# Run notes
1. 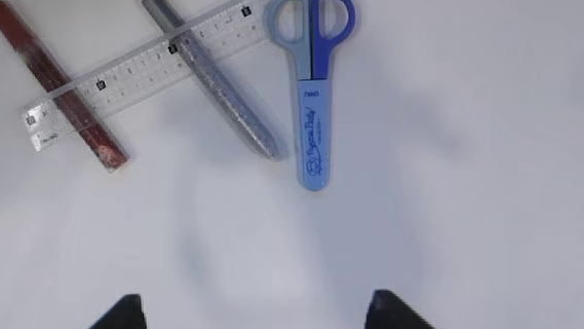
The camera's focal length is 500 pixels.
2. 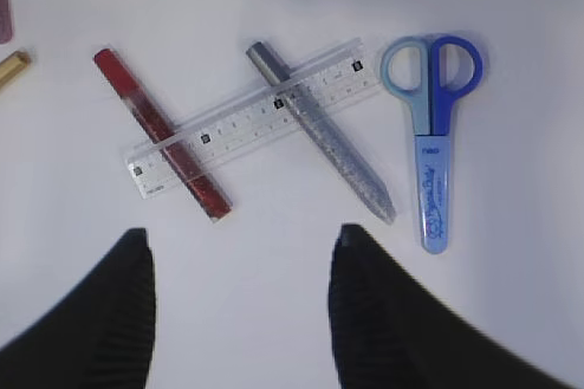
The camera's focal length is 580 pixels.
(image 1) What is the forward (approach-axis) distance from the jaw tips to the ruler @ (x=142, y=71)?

I'd say 21.8 centimetres.

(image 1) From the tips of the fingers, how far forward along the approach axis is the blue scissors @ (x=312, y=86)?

Roughly 21.2 centimetres ahead of the tips.

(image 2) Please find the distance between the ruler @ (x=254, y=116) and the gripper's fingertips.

About 22.4 centimetres.

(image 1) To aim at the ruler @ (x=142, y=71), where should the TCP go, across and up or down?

Needs 6.3 centimetres to the left and 1.7 centimetres up to point at the ruler @ (x=142, y=71).

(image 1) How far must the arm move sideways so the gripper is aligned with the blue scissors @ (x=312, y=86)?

Probably 4.1 centimetres to the right.

